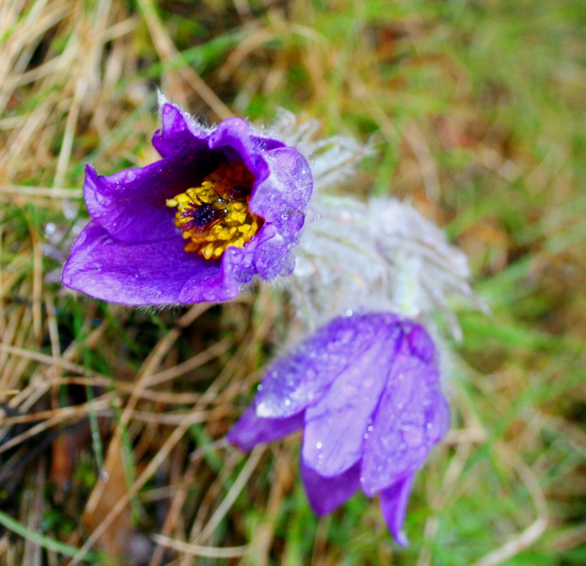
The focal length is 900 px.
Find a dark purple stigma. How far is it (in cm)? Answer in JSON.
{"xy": [202, 217], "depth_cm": 16.2}
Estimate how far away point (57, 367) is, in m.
0.189
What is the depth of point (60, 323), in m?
0.195
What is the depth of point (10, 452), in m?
0.183
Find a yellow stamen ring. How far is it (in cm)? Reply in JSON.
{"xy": [217, 212], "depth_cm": 16.3}
